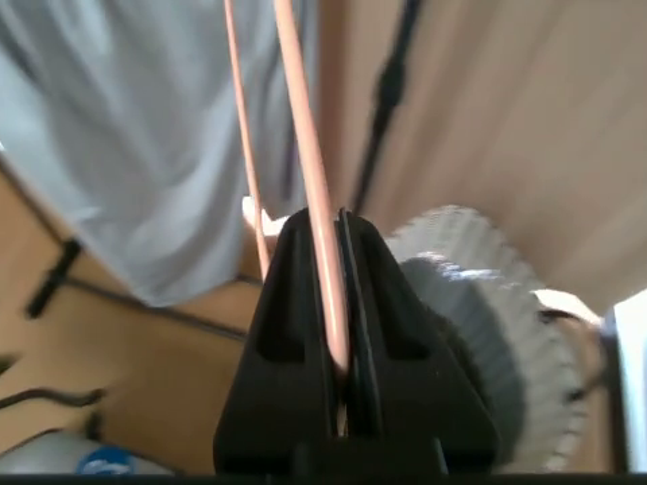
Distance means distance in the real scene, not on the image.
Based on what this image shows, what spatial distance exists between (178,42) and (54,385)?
0.951m

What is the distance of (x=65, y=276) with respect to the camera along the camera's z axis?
1.073 meters

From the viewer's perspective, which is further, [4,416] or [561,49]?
[4,416]

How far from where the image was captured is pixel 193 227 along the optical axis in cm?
65.4

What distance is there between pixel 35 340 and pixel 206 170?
0.799 meters

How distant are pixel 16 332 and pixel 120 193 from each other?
2.711 ft

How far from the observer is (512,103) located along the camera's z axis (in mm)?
719

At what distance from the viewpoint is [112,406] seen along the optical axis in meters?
1.017

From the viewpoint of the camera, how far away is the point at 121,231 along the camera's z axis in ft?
1.760

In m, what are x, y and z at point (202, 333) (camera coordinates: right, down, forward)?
(-0.313, 0.233, 1.106)

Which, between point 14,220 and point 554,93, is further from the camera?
point 14,220

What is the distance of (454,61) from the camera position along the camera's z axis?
663 millimetres

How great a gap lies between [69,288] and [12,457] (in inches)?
18.49

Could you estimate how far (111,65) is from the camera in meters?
0.391

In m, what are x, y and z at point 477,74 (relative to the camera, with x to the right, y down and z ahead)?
(0.232, -0.255, 0.678)

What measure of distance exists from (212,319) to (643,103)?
968 millimetres

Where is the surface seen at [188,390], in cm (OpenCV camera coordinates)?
(-33.5, 36.2, 105.0)

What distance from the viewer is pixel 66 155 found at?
391 mm

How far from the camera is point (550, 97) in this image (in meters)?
0.702

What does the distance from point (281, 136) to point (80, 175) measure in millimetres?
331
